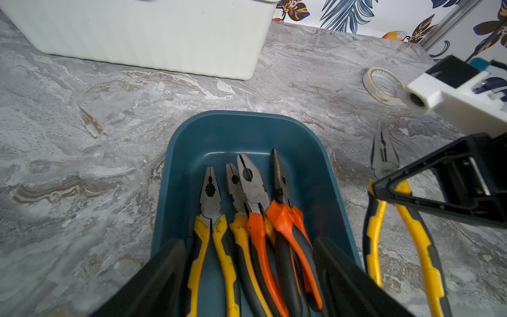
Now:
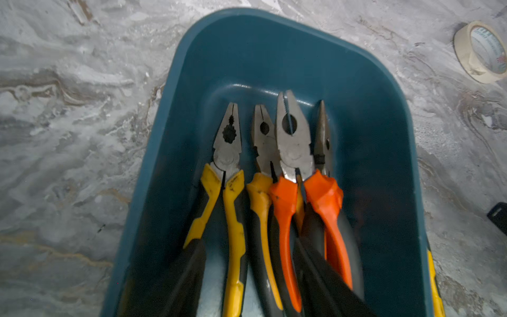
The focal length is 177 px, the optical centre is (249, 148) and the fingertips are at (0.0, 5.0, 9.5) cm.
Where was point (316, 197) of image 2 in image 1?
[274, 220]
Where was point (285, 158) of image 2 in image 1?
[249, 198]
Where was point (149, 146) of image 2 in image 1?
[157, 214]
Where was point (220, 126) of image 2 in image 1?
[203, 186]
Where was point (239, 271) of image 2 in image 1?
[234, 295]
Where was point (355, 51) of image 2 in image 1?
[281, 118]
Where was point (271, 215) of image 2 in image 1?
[251, 243]
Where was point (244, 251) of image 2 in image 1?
[235, 277]
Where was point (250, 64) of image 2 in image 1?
[218, 138]
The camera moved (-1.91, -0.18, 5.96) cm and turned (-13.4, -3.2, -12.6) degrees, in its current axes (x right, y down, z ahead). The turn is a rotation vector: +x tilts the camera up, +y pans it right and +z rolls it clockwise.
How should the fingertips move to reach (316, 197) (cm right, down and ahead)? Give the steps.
In image 1: (274, 220)
Lens distortion: small
With the camera's turn undone = (274, 220) rotated by (13.4, 3.2, 12.6) degrees = (271, 180)
Shift in x = 271 - 316 = -45 px
Pixels from centre = 271 - 249 = 22 px
Depth = (focal length * move right - pixels from centre * move ahead) / shift = (177 * (-1.91) - 22 * 5.96) / (-45) = (-338.07 - 131.12) / (-45) = -469.19 / (-45) = 10.4 cm
Right of the camera: about 3.9 cm
Down from the camera: about 2.7 cm
Offset = (right, down, depth) - fingertips = (3.9, 2.7, 10.4) - (0.0, 5.0, 9.5) = (3.9, -2.3, 0.9) cm
Between the fingers? no
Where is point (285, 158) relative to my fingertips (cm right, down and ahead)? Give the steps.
In image 1: (249, 198)
Lens distortion: small
With the camera's turn undone = (249, 198) rotated by (13.4, 3.2, 12.6) degrees = (253, 156)
Shift in x = 253 - 285 = -32 px
Pixels from centre = 253 - 249 = 4 px
Depth = (focal length * move right - pixels from centre * move ahead) / shift = (177 * (-1.91) - 4 * 5.96) / (-32) = (-338.07 - 23.84) / (-32) = -361.91 / (-32) = 11.3 cm
Right of the camera = (x - centre x) * depth / focal length = (285 - 249) * 11.3 / 177 = 2.3 cm
Down from the camera = (y - centre y) * depth / focal length = (158 - 148) * 11.3 / 177 = 0.6 cm
Offset = (right, down, depth) - fingertips = (2.3, 0.6, 11.3) - (0.0, 5.0, 9.5) = (2.3, -4.4, 1.8) cm
Between the fingers? no
